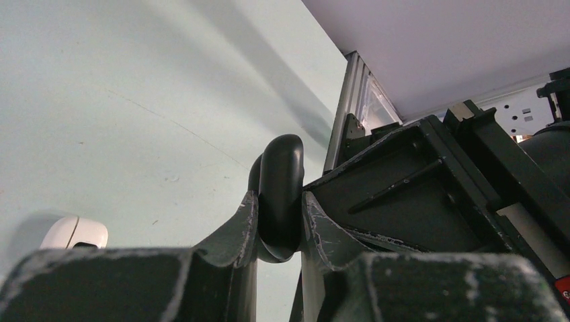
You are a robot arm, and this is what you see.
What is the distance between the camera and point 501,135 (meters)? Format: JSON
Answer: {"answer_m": 0.120}
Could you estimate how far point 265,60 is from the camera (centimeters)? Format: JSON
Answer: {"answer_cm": 50.5}
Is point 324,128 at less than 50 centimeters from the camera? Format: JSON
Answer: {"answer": false}
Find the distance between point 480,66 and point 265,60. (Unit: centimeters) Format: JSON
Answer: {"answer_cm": 57.5}
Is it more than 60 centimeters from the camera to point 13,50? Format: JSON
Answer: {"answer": false}
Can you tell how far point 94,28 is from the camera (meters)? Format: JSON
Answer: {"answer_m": 0.310}
